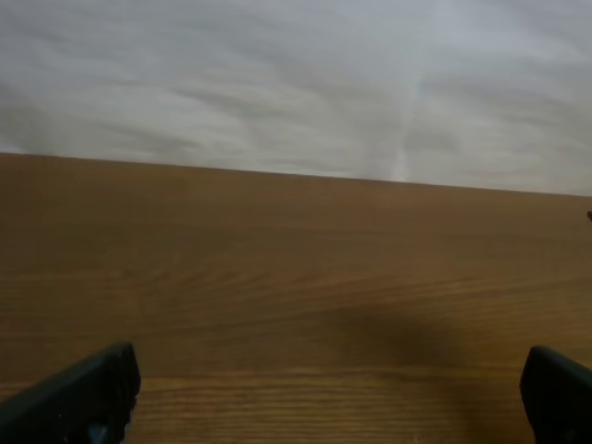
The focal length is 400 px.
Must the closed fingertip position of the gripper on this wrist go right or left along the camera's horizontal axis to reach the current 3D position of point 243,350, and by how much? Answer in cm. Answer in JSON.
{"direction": "left", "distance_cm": 4.9}

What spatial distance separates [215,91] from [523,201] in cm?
53.6

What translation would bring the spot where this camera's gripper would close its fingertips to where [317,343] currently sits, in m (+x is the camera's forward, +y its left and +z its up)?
(0.241, -0.011, -0.067)

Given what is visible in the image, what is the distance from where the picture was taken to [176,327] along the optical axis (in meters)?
0.338

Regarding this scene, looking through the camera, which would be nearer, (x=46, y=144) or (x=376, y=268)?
(x=376, y=268)

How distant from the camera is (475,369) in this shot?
0.329 m

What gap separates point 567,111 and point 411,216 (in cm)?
34.4

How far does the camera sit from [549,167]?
68.5 centimetres

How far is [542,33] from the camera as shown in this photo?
565mm

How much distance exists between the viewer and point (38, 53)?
529 millimetres

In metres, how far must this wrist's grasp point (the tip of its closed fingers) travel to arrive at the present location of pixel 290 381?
0.223

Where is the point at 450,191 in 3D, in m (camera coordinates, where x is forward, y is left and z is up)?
(0.662, -0.264, 0.051)

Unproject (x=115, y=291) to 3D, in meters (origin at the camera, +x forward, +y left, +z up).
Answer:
(0.368, 0.161, -0.062)

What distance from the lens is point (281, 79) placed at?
57.2cm

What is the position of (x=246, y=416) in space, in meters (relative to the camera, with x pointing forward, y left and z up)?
(0.274, 0.034, -0.132)

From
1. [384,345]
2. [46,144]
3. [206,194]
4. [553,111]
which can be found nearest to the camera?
[384,345]

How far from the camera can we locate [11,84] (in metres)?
0.545

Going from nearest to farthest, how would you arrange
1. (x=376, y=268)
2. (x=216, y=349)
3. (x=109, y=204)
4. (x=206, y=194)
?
(x=216, y=349) → (x=376, y=268) → (x=109, y=204) → (x=206, y=194)

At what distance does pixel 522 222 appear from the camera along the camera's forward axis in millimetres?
593

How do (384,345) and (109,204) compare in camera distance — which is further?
(109,204)

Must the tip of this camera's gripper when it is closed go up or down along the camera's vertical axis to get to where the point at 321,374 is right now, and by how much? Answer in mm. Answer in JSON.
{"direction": "down", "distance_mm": 83}

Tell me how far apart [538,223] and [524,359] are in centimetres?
32.7

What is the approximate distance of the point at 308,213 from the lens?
0.538 m

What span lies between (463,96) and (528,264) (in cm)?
27.8

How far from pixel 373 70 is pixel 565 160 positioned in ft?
1.317

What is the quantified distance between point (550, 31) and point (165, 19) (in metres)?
0.546

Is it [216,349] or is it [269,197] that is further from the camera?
[269,197]
